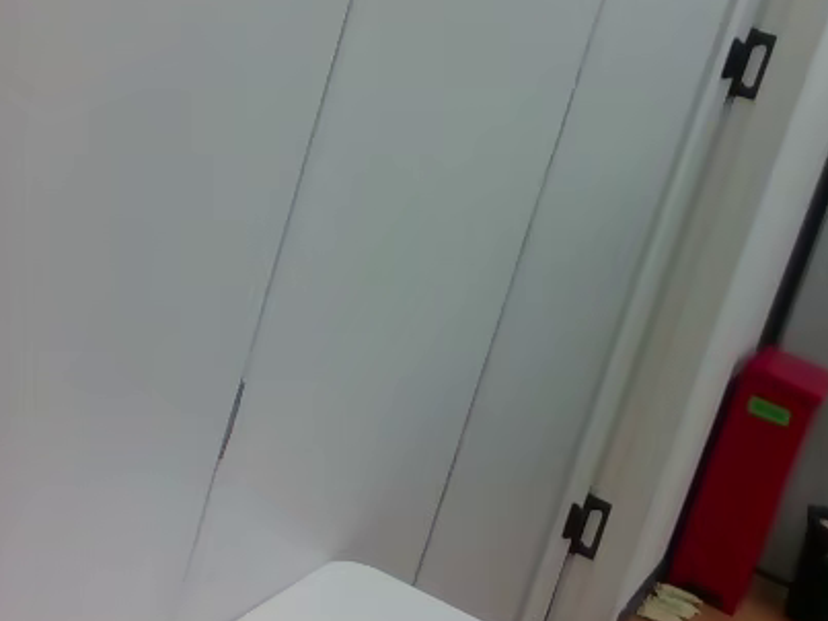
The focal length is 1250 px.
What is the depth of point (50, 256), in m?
0.45
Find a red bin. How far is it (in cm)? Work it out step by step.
Pixel: (753, 469)
Opposite edges: (694, 591), (794, 356)
Apparent size = √((794 - 694)² + (591 - 356)²) = 255 px
True size ≈ 63.8 cm
Depth = focal length · true size / apparent size = 1250 · 63.8 / 255 = 312.7 cm
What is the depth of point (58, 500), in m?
0.51
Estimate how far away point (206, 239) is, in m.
0.54
